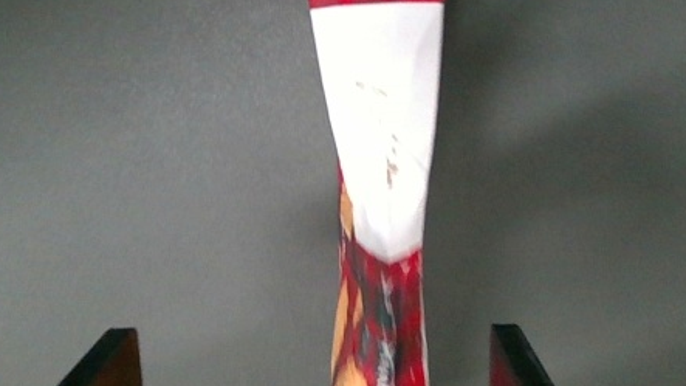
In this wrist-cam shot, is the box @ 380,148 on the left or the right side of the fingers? Right.
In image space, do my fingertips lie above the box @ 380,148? No.
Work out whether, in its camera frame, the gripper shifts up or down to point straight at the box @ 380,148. Up.
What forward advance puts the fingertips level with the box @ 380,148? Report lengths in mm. 22 mm.
